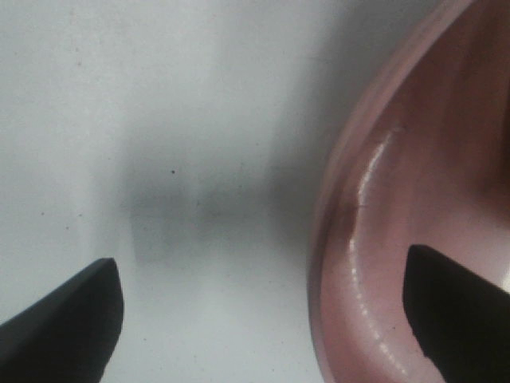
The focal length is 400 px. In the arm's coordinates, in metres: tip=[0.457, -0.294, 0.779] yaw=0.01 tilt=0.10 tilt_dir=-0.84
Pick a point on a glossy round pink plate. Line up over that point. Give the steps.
Glossy round pink plate: at (383, 200)
Spot straight below the gripper: (251, 244)
Error right in the image ≈ 0.043 m
Error up in the image ≈ 0.018 m
Image right, in the arm's axes = (cos(yaw), sin(yaw)) = (cos(0.01), sin(0.01)) = (1.000, 0.010)
Image up, in the arm's axes = (-sin(yaw), cos(yaw)) = (-0.010, 1.000)
Move = error right * image right + error up * image up = 0.043 * (1.000, 0.010) + 0.018 * (-0.010, 1.000) = (0.043, 0.018) m
Target = tip + move = (0.457, -0.294) + (0.043, 0.018) = (0.500, -0.276) m
Distance to move = sqrt(0.043^2 + 0.018^2) = 0.047 m
Already lined up (within 0.02 m)? 0.047 >= 0.02, so no
